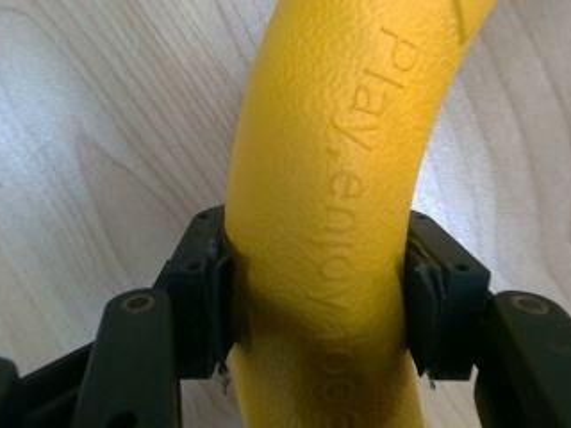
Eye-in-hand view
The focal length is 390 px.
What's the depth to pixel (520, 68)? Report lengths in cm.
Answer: 12 centimeters
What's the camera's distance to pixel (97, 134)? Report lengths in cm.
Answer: 11 centimeters
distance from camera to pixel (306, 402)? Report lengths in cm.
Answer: 7 centimeters
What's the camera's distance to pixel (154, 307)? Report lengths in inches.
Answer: 3 inches
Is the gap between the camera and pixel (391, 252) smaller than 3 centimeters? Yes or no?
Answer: no
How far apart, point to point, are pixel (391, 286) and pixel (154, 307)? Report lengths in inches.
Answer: 2 inches
